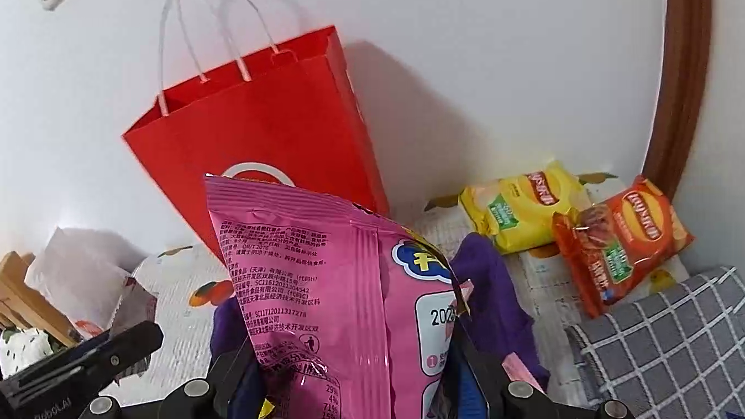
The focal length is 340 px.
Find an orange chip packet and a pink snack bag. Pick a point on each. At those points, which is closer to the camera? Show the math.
Orange chip packet: at (623, 241), depth ≈ 28.9 cm
Pink snack bag: at (341, 318), depth ≈ 9.6 cm
Compare the depths: 9.6 < 28.9
Closer to the camera: pink snack bag
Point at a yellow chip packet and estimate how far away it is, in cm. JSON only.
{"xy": [529, 205], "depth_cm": 37.1}
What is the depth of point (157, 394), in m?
0.357
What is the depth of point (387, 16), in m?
0.314
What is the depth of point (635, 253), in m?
0.282
